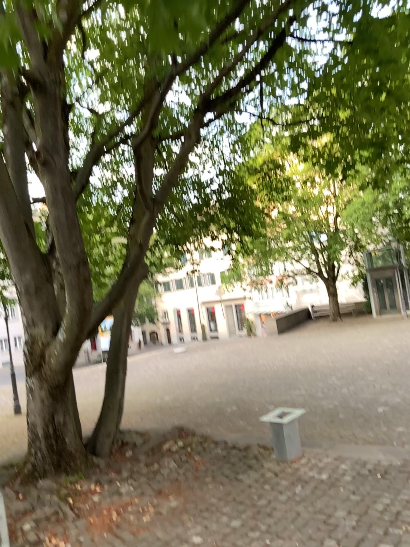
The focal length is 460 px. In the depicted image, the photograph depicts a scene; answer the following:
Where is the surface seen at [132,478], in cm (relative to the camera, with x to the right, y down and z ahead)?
(-68, 191, 420)

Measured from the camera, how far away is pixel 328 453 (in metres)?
4.20

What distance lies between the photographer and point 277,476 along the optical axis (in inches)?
152

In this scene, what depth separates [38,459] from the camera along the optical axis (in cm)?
445

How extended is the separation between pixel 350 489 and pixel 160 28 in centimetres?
340

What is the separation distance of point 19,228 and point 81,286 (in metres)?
0.95

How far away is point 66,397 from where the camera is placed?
4512 millimetres

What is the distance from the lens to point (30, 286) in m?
4.26

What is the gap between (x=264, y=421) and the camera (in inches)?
170

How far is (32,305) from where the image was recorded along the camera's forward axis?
4.30m

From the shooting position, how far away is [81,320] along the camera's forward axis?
4.00 meters

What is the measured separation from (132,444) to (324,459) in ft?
6.72

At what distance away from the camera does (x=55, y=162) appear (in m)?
3.55

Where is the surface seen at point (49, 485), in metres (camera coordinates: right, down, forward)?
(-1.44, 1.95, 4.18)

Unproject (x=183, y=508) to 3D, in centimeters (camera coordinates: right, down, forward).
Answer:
(-17, 185, 356)
